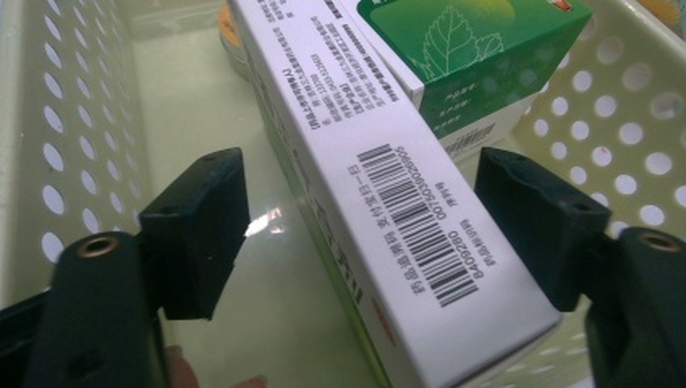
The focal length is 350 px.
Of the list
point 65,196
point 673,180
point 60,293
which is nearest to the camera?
point 60,293

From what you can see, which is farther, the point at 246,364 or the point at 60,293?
the point at 246,364

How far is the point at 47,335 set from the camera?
0.047m

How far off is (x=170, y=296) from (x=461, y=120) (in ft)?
0.403

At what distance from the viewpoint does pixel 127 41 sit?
0.686ft

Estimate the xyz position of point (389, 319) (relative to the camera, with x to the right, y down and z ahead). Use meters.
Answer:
(0.009, 0.024, 0.066)

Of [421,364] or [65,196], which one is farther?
[65,196]

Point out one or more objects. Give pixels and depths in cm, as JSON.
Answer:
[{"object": "long white box", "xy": [389, 201], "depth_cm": 7.5}]

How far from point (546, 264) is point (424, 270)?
0.028 metres

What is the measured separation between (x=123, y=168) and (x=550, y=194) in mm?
159

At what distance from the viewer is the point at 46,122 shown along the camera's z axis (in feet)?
0.355

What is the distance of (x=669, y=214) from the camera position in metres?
0.133

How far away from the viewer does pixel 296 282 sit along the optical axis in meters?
0.159

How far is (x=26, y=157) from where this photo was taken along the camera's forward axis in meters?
0.095

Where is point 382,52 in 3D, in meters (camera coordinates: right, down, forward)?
(0.014, -0.047, 0.116)

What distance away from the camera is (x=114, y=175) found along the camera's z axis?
0.140 m

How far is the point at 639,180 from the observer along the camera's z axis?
0.139 m

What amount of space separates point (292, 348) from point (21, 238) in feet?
0.329
